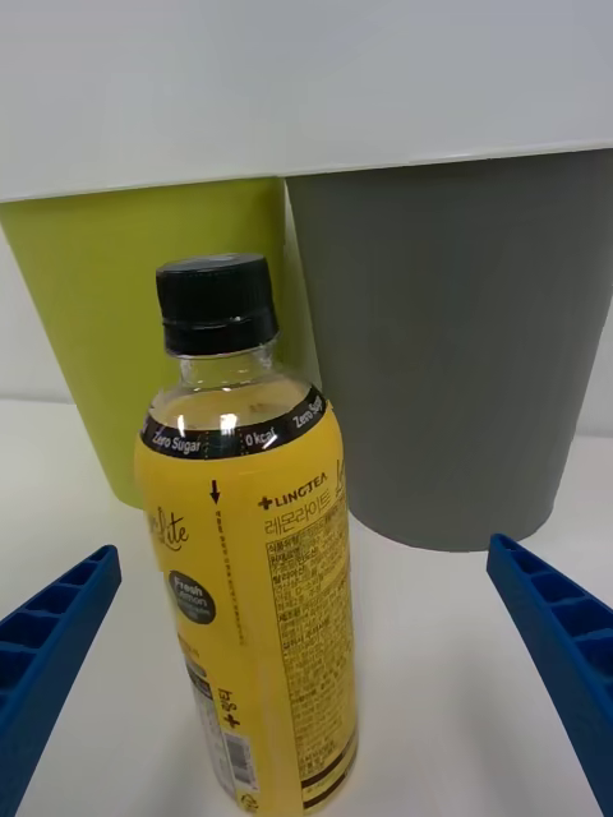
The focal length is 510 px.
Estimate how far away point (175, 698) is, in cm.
24.2
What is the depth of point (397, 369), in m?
0.272
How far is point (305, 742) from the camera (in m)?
0.172
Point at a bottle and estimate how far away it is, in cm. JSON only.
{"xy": [248, 561], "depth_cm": 13.3}
